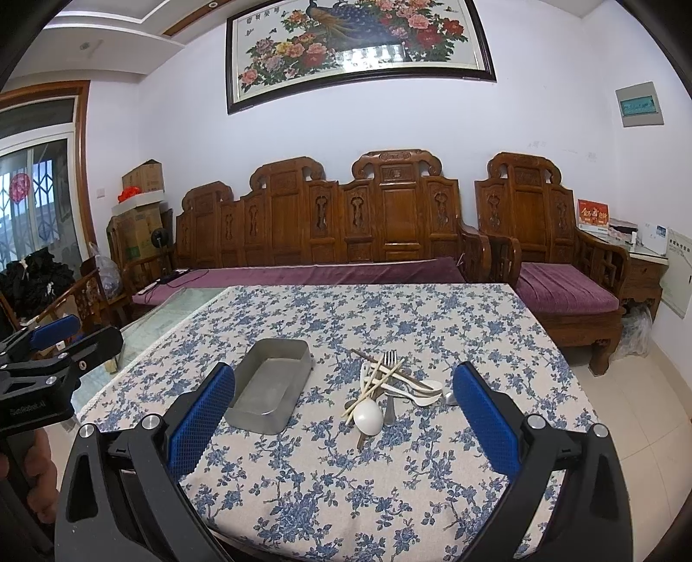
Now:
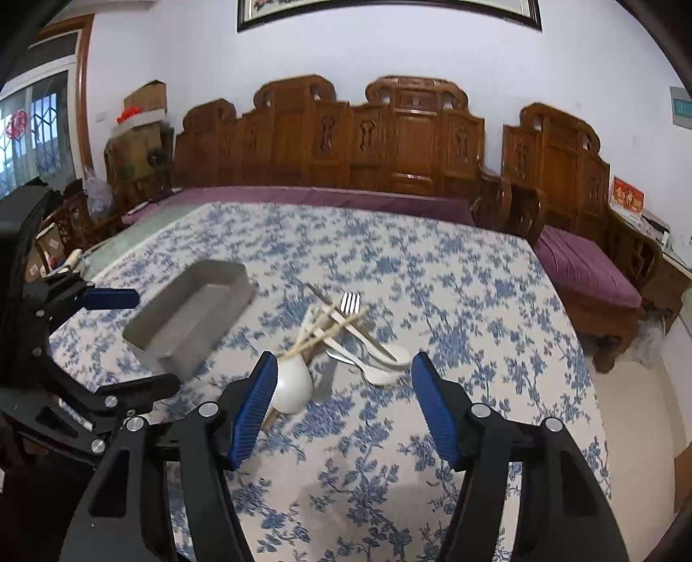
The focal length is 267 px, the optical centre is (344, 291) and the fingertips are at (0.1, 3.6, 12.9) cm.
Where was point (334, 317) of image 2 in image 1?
[382, 370]
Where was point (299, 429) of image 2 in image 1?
[382, 443]
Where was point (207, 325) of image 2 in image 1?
[291, 389]
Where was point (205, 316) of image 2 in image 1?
[289, 383]
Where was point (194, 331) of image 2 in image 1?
[286, 393]
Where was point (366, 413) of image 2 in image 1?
[423, 424]
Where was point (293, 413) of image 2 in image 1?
[375, 435]
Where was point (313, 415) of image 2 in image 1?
[388, 433]
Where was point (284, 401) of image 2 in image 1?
[368, 428]
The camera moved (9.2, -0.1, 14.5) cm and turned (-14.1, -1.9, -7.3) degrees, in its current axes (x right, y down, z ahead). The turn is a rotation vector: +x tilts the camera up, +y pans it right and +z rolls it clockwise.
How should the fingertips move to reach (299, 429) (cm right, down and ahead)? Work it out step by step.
Match in image 1: (382, 443)
Lens distortion: too large to triangulate
Depth ~ 24.7 cm
Right of the camera ~ -4.6 cm
Down from the camera ~ 14.2 cm
From the fingertips = (right, down, depth) - fingertips = (-4.6, 14.2, 24.7) - (0.1, 3.6, 12.9) = (-4.7, 10.6, 11.8) cm
If I closed now, would that point be between the fingertips? no
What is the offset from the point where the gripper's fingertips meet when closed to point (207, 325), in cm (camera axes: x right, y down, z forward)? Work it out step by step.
Match in image 1: (291, 389)
Lens distortion: too large to triangulate
Depth ~ 31.4 cm
Right of the camera ~ -17.8 cm
Down from the camera ~ 4.4 cm
From the fingertips = (right, down, depth) - fingertips = (-17.8, 4.4, 31.4) - (0.1, 3.6, 12.9) = (-17.9, 0.8, 18.5) cm
If I closed now, would that point be between the fingertips? no
